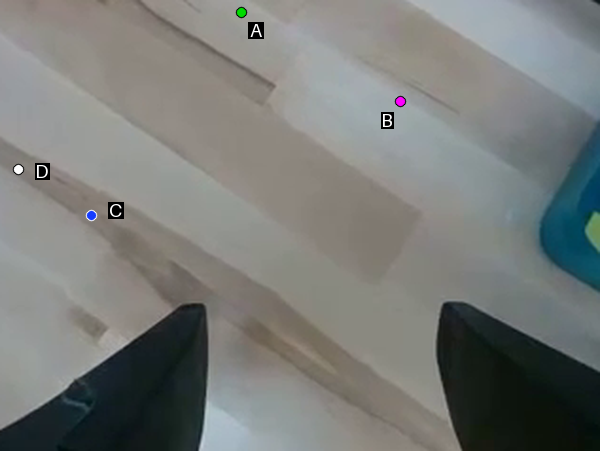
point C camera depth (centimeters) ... 30.5
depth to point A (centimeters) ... 31.9
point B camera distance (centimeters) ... 31.1
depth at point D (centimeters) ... 30.9
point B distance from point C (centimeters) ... 16.5
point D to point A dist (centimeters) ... 14.0
